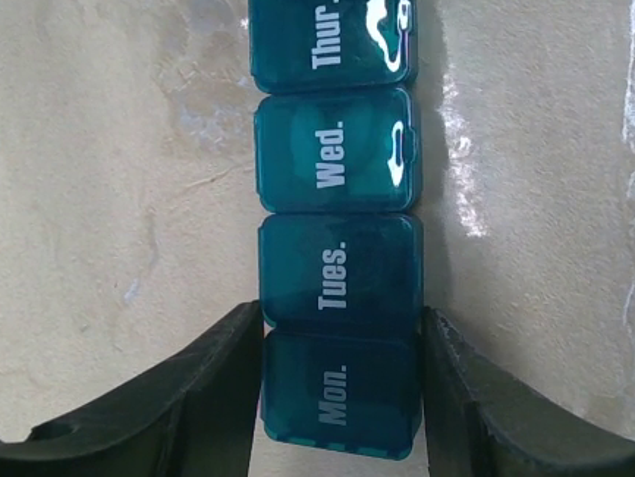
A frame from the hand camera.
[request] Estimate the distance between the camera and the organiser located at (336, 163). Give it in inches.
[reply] approx. 5.2 inches
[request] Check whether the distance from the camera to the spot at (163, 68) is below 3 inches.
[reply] no
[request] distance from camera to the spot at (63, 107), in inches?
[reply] approx. 7.6 inches
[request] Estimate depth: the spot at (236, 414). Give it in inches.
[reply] approx. 4.6 inches
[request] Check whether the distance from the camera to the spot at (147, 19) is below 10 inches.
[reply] yes
